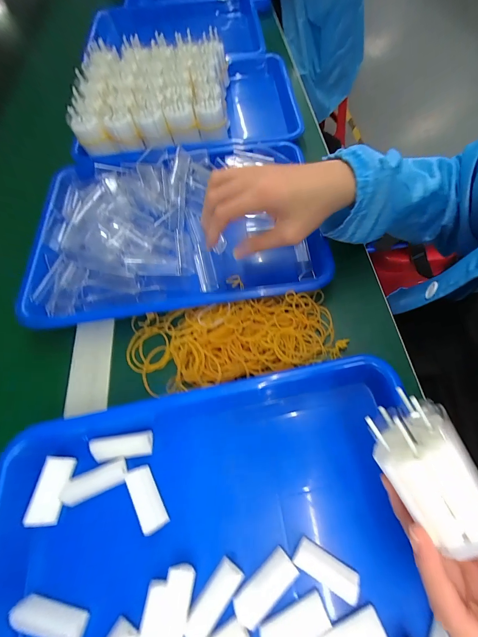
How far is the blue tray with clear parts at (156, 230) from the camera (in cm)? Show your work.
Edges: (17, 300), (332, 254)
Actual size: about 39.5 cm
Size in the image = sqrt((332 - 17)^2 + (300 - 254)^2) = 318 px
Focal length: about 300 px
Distance = focal length * actual size / size in the image = 300 * 39.5 / 318 = 37.3 cm
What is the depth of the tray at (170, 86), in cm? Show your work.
Edges: (67, 110), (292, 91)
Actual size: about 36.7 cm
Size in the image = sqrt((292 - 67)^2 + (110 - 91)^2) = 226 px
Distance = focal length * actual size / size in the image = 300 * 36.7 / 226 = 48.7 cm
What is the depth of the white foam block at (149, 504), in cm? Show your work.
Edges: (135, 468), (158, 530)
Actual size: about 5.2 cm
Size in the image = sqrt((158 - 135)^2 + (530 - 468)^2) = 66 px
Distance = focal length * actual size / size in the image = 300 * 5.2 / 66 = 23.6 cm
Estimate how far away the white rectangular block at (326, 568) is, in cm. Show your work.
Edges: (296, 548), (359, 594)
Actual size: about 5.6 cm
Size in the image = sqrt((359 - 296)^2 + (594 - 548)^2) = 78 px
Distance = focal length * actual size / size in the image = 300 * 5.6 / 78 = 21.5 cm
